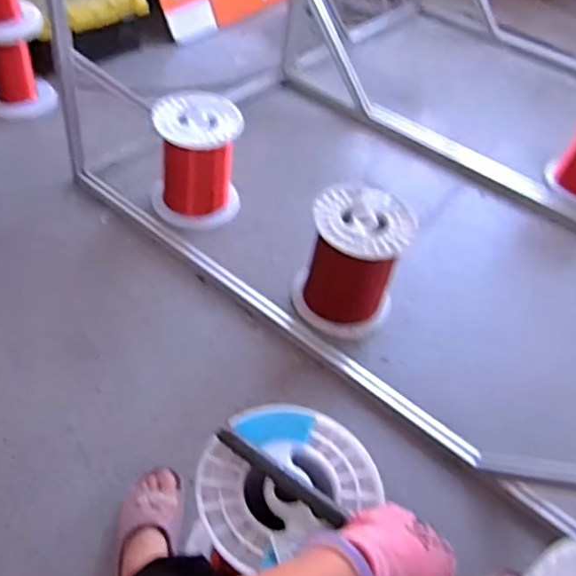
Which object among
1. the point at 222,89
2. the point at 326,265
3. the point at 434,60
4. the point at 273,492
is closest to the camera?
the point at 273,492

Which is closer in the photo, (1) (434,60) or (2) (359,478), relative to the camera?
(2) (359,478)

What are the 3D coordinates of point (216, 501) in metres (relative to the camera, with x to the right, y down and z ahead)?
(-0.068, 0.196, 0.542)

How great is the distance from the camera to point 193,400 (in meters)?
1.100

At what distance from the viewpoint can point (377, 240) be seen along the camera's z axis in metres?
1.127

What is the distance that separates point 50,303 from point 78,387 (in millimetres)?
205

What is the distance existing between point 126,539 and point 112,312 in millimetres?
471

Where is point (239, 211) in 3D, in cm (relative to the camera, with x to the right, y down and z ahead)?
(-12.4, -18.2, 145.3)

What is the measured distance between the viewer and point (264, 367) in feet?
3.798

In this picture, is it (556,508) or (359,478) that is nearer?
(359,478)

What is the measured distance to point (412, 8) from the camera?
229.0 centimetres

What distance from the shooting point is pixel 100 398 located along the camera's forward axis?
1.062 metres

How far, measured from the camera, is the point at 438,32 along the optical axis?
2167mm

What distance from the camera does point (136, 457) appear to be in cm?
100.8

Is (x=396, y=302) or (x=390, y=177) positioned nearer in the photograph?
(x=396, y=302)

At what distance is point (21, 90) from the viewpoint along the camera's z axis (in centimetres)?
161.0

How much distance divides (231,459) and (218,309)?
2.233 feet

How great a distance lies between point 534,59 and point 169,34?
1144 mm

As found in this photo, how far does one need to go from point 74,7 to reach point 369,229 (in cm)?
118.0

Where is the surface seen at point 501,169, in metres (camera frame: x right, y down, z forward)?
(0.579, -0.324, 1.749)

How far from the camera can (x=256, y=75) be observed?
72.88 inches

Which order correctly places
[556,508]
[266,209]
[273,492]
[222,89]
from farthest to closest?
[222,89], [266,209], [556,508], [273,492]

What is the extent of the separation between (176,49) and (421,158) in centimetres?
89.6
